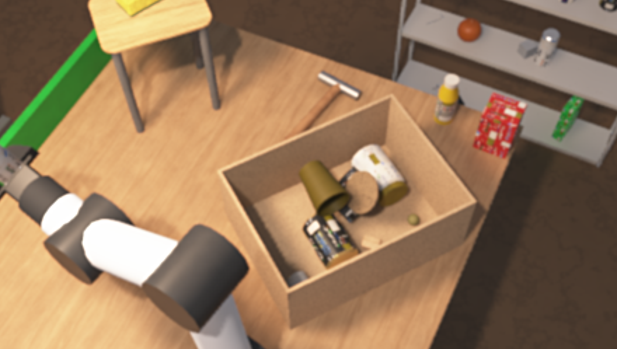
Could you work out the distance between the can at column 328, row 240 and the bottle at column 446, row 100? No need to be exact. About 43 centimetres
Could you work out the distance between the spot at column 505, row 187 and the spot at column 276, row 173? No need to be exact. About 141 centimetres
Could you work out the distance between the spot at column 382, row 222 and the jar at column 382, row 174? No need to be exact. About 10 centimetres
